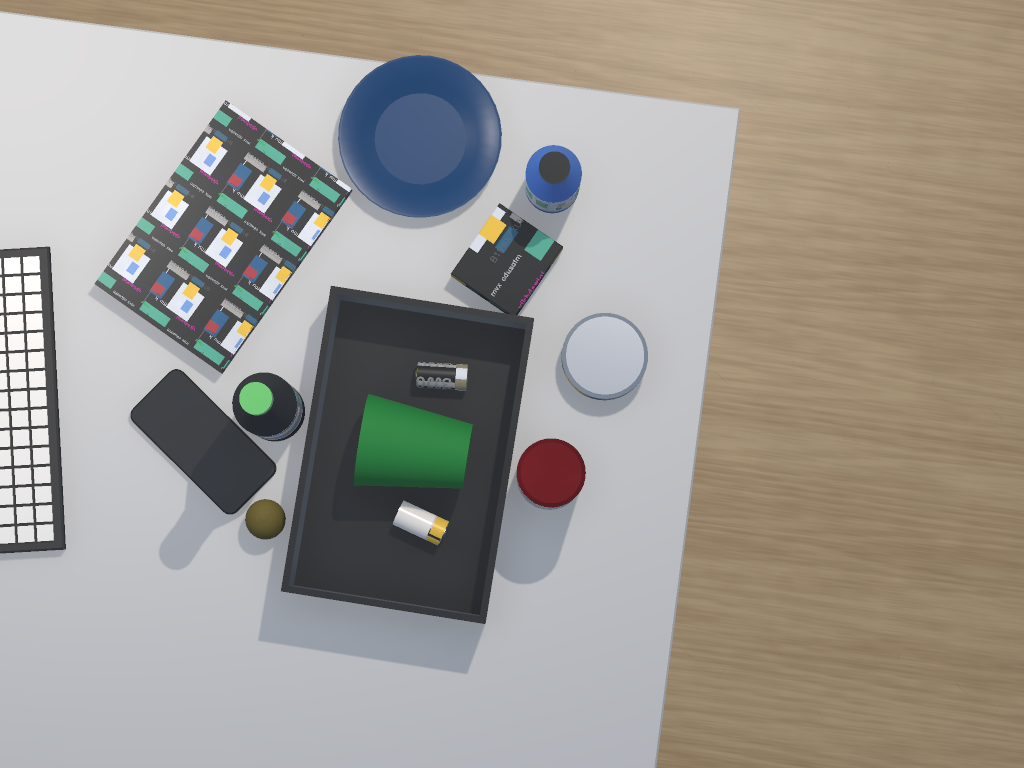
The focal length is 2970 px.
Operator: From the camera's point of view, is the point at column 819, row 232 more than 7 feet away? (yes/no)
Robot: Yes
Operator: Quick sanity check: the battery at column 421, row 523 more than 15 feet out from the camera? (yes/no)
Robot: No
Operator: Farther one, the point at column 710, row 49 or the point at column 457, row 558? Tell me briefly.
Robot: The point at column 710, row 49 is the more distant one.
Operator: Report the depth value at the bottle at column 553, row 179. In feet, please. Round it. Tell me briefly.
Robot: 9 feet.
